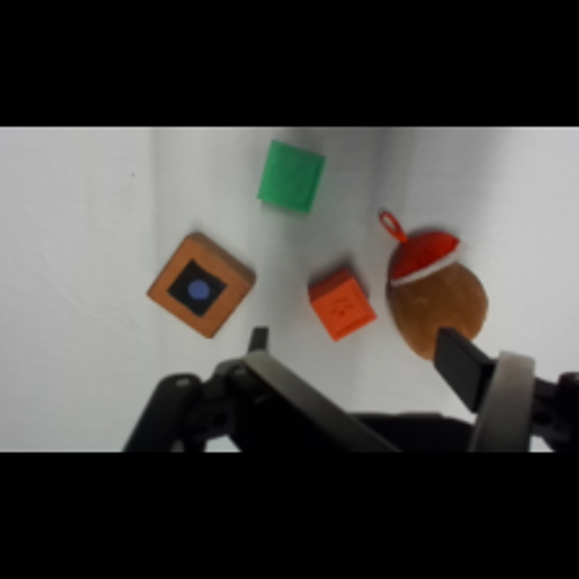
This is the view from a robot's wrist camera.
In image terms, which way, left or right, should the gripper shift to go from the orange block near 339,303 over to the brown block near 200,267?
left

Which side of the orange block near 339,303 is the brown block near 200,267 not on, left or right?
right

